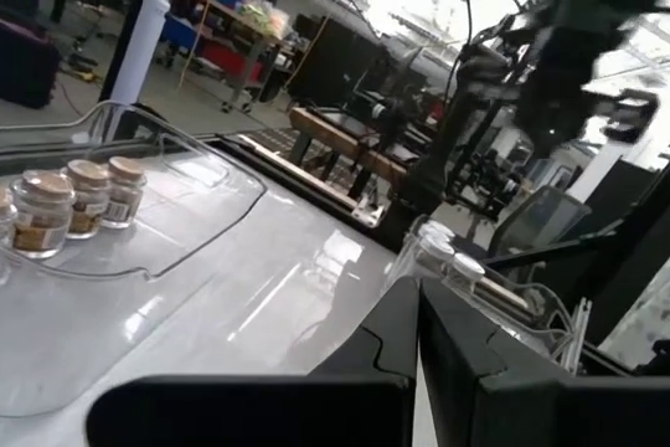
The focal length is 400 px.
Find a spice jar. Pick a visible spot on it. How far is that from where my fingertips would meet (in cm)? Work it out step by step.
Where the fingertips would meet: pixel (420, 297), depth ≈ 11.0 cm
Spice jar: pixel (89, 178), depth ≈ 33.8 cm
Forward = object depth - fingertip depth = 33.8 - 11.0 = 22.8 cm
Right of the fingertips ≈ -25.9 cm
Down from the fingertips ≈ -6.1 cm
Straight-line distance = sqrt(forward^2 + right^2 + down^2) = sqrt(22.8^2 + (-25.9)^2 + (-6.1)^2) = 35.0 cm
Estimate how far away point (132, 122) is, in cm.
61.3
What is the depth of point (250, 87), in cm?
465.0
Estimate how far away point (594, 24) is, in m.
0.350
